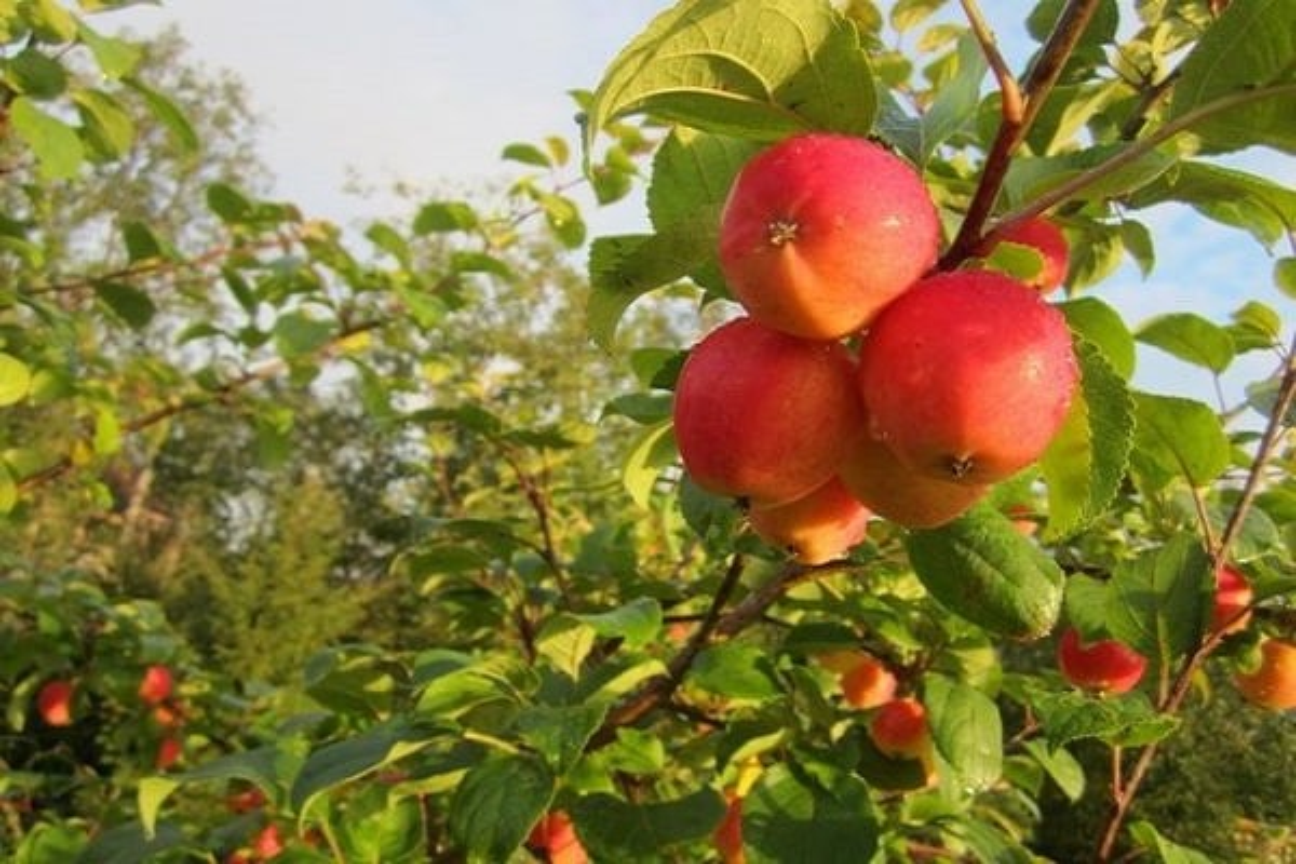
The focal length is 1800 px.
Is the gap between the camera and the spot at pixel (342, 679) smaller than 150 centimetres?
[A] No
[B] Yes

B

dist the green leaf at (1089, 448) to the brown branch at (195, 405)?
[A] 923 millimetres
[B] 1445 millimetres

A

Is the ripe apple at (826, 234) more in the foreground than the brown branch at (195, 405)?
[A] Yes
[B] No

A

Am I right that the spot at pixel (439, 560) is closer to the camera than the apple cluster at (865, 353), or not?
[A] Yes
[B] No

B

